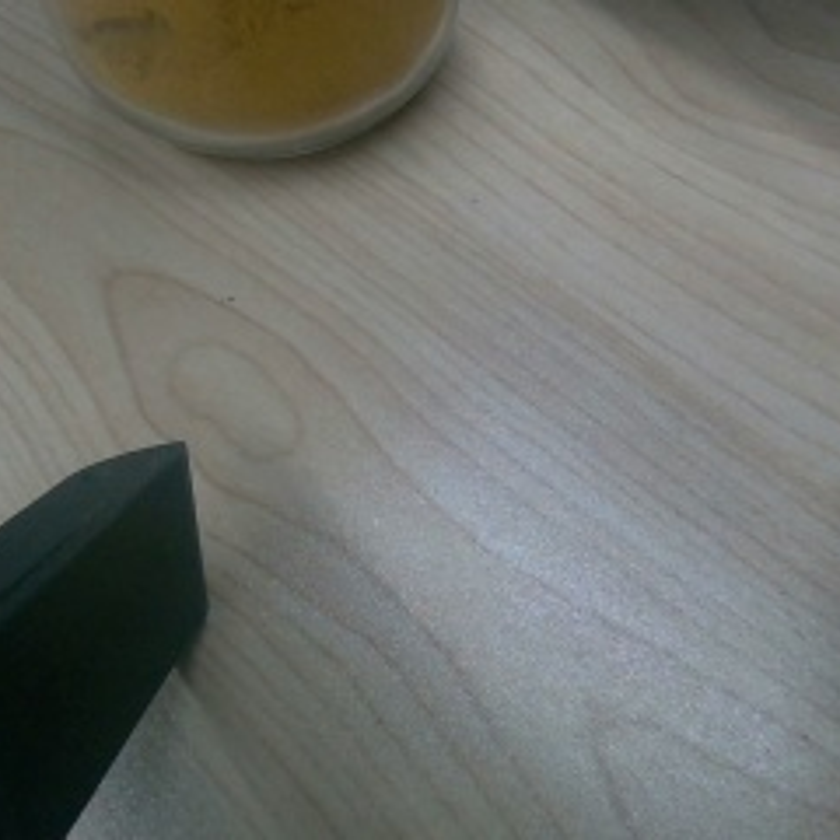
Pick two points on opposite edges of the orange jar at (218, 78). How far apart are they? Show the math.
Physical size ≈ 4.7 cm
Edges: (89, 78), (425, 78)
Size in pixels = 425 − 89 = 336 px
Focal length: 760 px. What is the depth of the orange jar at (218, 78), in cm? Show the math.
Distance = focal length × physical size ÷ size in pixels = 760 × 4.7 ÷ 336 = 10.6 cm
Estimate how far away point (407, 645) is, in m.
0.085
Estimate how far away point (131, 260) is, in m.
0.111
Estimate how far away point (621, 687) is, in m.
0.082
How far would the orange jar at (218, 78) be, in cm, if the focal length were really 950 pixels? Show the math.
Distance = focal length × physical size ÷ size in pixels = 950 × 4.7 ÷ 336 = 13.3 cm
